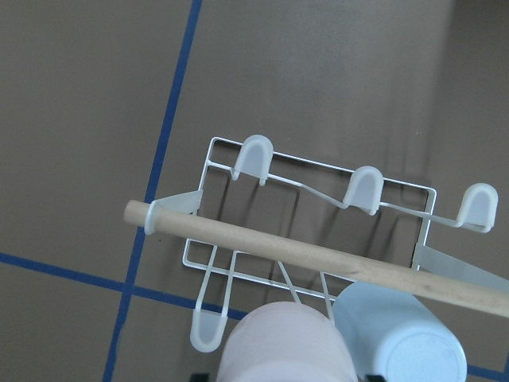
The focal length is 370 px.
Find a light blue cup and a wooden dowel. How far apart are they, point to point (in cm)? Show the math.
Light blue cup: at (396, 340), depth ≈ 21.6 cm
Wooden dowel: at (267, 246), depth ≈ 20.2 cm
Difference in the image plane ≈ 9.6 cm
Depth difference = 21.6 - 20.2 = 1.4 cm
Total distance = √(difference in the image plane² + depth difference²) = √(9.6² + 1.4²) = 9.7 cm
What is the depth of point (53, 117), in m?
0.379
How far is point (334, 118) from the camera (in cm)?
37.2
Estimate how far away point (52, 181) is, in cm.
38.0
